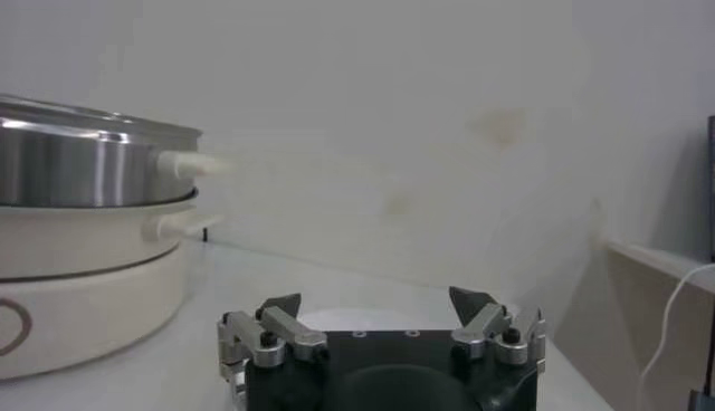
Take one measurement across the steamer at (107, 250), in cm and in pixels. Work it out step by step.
True span ~ 21.8 cm
Endpoints: (107, 112), (107, 354)
Span in the image = 354 - 112 = 242 px
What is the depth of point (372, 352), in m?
0.152
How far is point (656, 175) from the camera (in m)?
0.663
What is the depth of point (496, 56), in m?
0.643
